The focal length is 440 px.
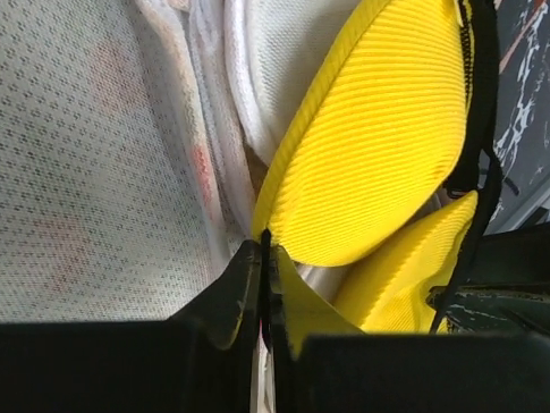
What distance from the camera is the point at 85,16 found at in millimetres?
103

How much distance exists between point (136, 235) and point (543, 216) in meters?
0.489

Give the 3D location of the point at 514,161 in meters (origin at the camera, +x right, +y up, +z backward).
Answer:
(0.205, 0.039, -0.377)

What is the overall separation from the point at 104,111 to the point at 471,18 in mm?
148

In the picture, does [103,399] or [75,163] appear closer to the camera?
[103,399]

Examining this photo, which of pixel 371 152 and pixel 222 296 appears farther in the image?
pixel 371 152

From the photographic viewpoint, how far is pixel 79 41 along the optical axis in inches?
4.13

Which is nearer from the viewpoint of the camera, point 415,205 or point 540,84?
point 415,205

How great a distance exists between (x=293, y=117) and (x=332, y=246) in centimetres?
5.4

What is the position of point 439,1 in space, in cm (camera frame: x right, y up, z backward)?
(6.0, 7.4, -15.8)

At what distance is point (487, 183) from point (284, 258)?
157mm

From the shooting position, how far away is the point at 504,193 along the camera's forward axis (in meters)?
0.391

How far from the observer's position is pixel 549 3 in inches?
11.99

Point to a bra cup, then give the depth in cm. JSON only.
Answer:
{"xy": [385, 125], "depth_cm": 15.9}

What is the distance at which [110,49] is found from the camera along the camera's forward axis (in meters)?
0.110

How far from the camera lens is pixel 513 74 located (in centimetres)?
30.7

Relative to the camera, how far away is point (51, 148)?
0.362 feet

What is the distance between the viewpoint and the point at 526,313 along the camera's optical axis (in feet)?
0.726
